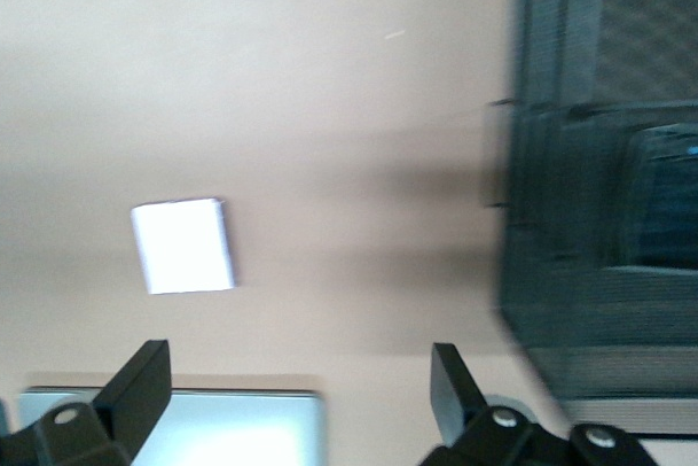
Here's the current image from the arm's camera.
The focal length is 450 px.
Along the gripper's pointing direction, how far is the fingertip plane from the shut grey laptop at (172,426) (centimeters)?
26.3 cm ahead.
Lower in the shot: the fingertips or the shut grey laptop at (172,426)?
The shut grey laptop at (172,426) is lower in the shot.
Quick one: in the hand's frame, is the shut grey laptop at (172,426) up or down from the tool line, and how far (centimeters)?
Go 21.0 cm down.
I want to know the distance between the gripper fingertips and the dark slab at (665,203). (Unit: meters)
The dark slab at (665,203) is 0.226 m away.
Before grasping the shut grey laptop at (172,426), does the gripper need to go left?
yep
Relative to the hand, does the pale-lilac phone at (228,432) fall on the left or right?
Should be left.
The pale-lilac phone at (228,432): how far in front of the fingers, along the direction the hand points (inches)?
Approximately 10.2 in.
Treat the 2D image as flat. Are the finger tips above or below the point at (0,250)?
The finger tips appear below the point at (0,250) in the 2D image.
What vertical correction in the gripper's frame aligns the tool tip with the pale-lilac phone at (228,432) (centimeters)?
It's 21.4 cm down in the gripper's frame.
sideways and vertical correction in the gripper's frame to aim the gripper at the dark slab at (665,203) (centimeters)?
You'd move 20.2 cm right and 4.3 cm up.
